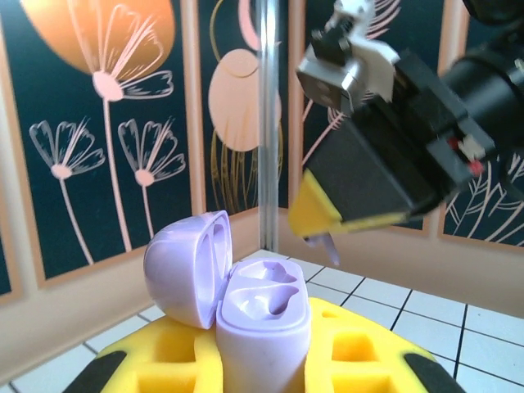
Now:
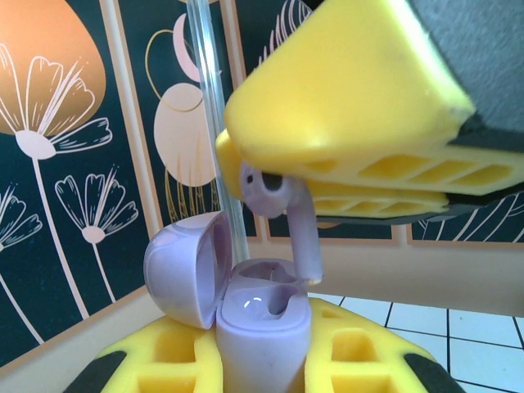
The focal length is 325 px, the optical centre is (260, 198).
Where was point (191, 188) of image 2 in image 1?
[234, 152]
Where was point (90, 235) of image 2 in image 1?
[141, 178]
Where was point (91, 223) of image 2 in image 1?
[143, 167]
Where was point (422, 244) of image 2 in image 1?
[452, 239]
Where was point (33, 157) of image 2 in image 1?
[104, 98]
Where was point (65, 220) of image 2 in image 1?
[123, 160]
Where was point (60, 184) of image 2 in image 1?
[123, 126]
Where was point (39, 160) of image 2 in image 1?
[109, 101]
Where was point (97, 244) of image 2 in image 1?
[147, 187]
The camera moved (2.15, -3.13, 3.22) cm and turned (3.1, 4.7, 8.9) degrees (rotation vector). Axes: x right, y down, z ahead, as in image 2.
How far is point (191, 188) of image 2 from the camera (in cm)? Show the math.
Same point in image 1: (234, 152)
Lens distortion: small
With the camera's turn undone = (234, 152) rotated by (-3.1, -4.7, -8.9) degrees = (202, 176)
Parallax in y = 176 - 188 = -12 px
Pixels from centre = 176 - 198 = -22 px
Depth = (focal length × move down - pixels from centre × move ahead) / parallax = (325 × (-3.13) - (-22) × 3.22) / (-12) = (-1017.25 - (-70.84)) / (-12) = -946.41 / (-12) = 78.9 cm
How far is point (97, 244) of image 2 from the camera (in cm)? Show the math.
Same point in image 1: (147, 187)
Lens distortion: small
With the camera's turn undone = (147, 187) rotated by (-3.1, -4.7, -8.9) degrees = (117, 225)
Parallax in x = 117 - 97 = 20 px
Pixels from centre = 117 - 260 = -143 px
Depth = (focal length × move right - pixels from centre × move ahead) / parallax = (325 × 2.15 - (-143) × 3.22) / 20 = (698.75 - (-460.46)) / 20 = 1159.21 / 20 = 58.0 cm
